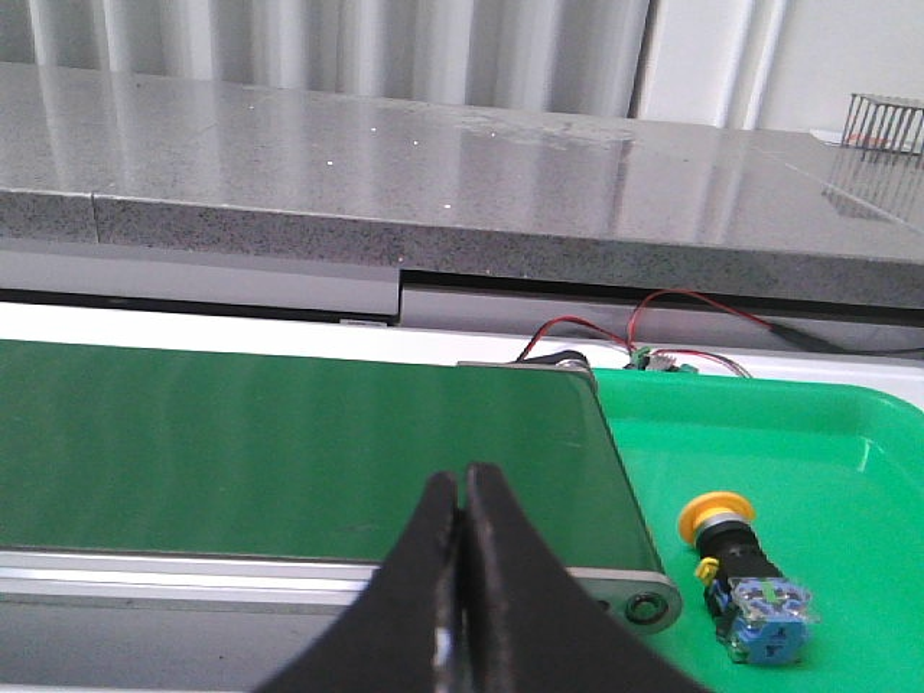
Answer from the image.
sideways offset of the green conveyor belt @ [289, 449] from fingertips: left by 0.076 m
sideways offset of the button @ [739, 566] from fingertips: right by 0.122 m
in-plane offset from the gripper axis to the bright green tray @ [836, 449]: right by 0.234 m / down by 0.154 m
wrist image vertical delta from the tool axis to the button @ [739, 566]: down by 0.137 m
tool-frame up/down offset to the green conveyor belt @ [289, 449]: down by 0.086 m
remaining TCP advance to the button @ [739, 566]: 0.158 m
